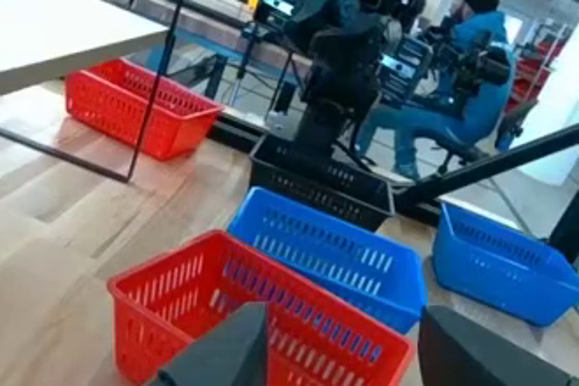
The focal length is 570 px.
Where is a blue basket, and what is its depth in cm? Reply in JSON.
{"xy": [495, 265], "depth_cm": 59.0}
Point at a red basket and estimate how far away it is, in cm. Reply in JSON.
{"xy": [339, 353], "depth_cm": 36.5}
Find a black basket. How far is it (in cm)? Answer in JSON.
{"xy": [295, 176], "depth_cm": 59.2}
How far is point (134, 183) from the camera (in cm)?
54.3
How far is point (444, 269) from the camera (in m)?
0.605
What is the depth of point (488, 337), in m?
0.087
